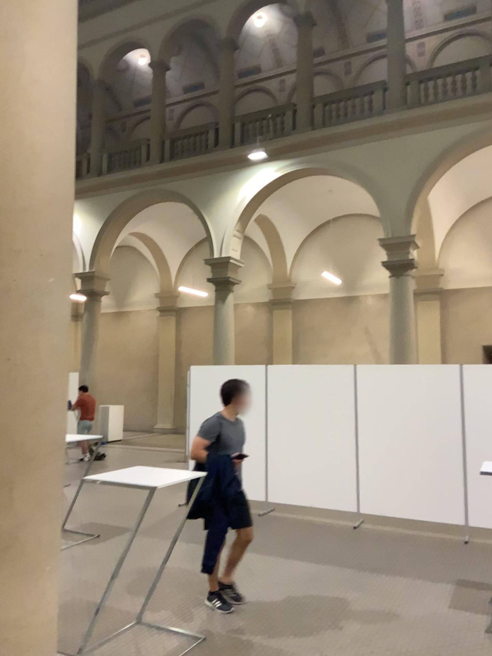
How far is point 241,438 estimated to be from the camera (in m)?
4.24

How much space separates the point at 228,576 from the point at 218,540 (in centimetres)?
35

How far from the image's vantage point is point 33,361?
2.46 metres

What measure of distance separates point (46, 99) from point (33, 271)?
0.84 metres

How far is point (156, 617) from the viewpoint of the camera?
3.88 meters

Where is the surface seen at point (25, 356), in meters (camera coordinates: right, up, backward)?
(-0.98, -0.16, -2.44)

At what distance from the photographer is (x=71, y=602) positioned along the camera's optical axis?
412 cm

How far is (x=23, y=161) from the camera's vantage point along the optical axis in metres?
2.52

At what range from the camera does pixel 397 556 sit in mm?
4980

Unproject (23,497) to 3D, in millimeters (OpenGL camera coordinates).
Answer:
(-973, -773, -2385)

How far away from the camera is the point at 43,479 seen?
2.45 metres

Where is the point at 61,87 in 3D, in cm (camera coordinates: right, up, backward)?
(-90, 114, -265)

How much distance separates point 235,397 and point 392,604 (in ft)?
6.42

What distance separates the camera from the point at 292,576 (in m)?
4.61

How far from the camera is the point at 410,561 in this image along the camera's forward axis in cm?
487
